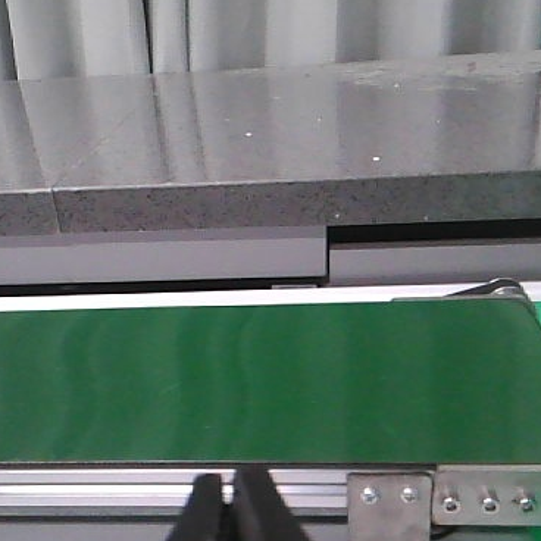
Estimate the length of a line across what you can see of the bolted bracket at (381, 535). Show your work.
Physical size: about 3.3 cm
Edge pixels: (350, 535), (430, 535)
Apparent size = 430 - 350 = 80 px
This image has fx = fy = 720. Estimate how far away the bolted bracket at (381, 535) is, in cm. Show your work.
Depth = focal length * physical size / apparent size = 720 * 3.3 / 80 = 29.7 cm
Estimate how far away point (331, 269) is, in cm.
61.6
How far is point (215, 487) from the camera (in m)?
0.105
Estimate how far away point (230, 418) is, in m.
0.330
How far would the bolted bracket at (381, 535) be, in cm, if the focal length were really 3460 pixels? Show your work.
Depth = focal length * physical size / apparent size = 3460 * 3.3 / 80 = 142.7 cm
